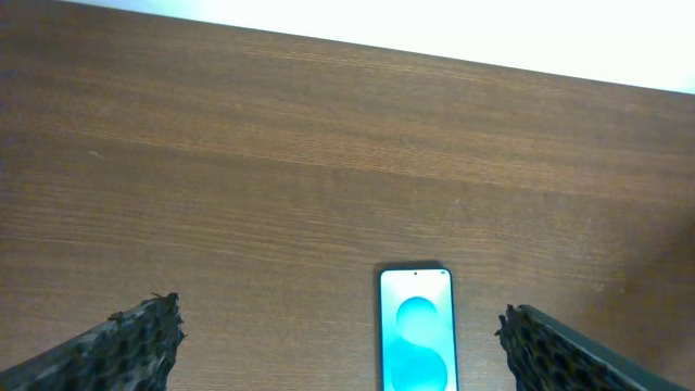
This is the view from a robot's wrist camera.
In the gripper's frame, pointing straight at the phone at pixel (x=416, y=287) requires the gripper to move down.
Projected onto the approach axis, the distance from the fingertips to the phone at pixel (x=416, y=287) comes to 21.0 cm.
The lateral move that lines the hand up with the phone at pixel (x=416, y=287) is 7.0 cm to the right.
